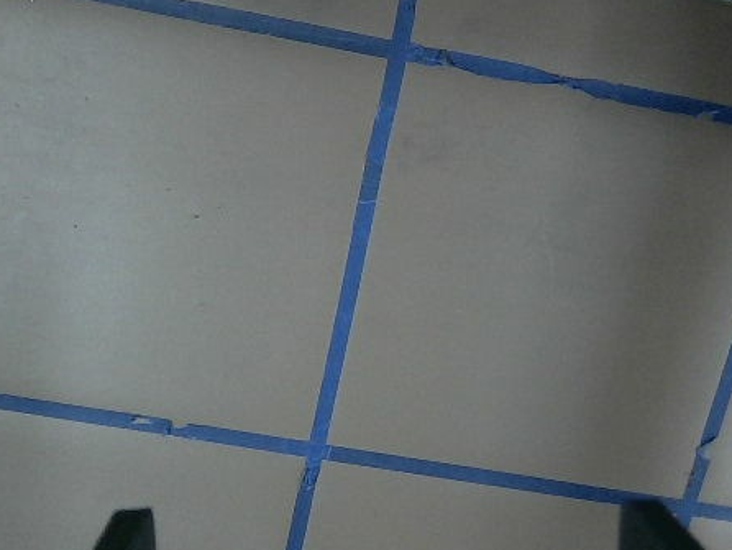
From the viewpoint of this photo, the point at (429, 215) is 43.6 centimetres away.
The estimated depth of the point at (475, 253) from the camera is 44.4 centimetres.
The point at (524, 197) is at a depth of 43.8 centimetres.
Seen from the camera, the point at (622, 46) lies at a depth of 42.1 centimetres.
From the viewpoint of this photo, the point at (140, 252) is 42.6 centimetres away.
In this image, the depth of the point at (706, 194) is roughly 44.7 centimetres.
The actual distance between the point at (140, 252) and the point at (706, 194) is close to 32.7 centimetres.
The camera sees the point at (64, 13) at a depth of 39.1 centimetres.
